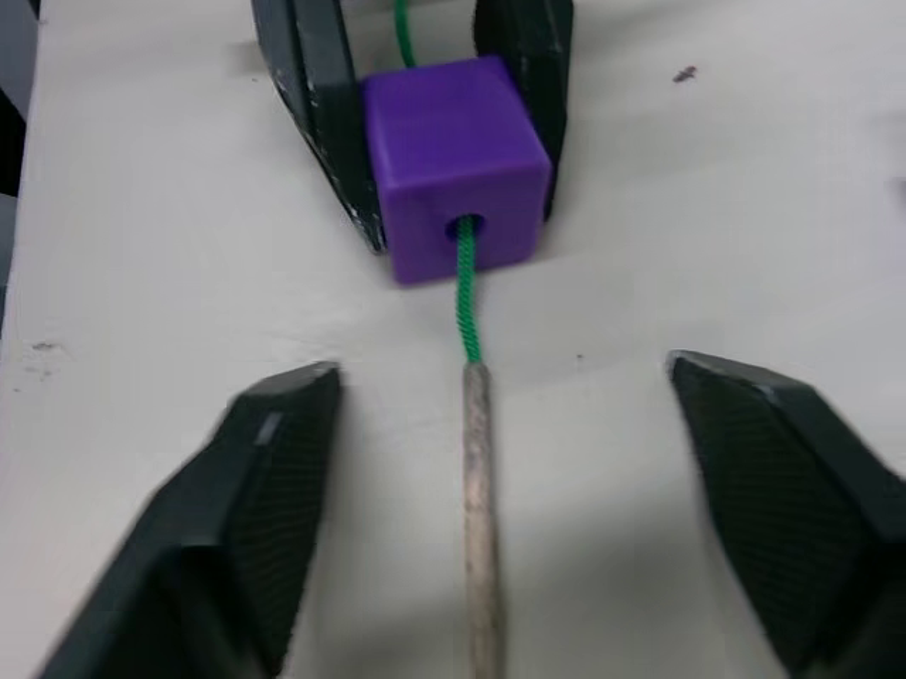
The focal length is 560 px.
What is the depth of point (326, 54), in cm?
10.0
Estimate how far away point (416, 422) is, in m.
0.10
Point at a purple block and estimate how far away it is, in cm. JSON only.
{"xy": [455, 147], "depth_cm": 9.6}
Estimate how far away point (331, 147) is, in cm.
10.1
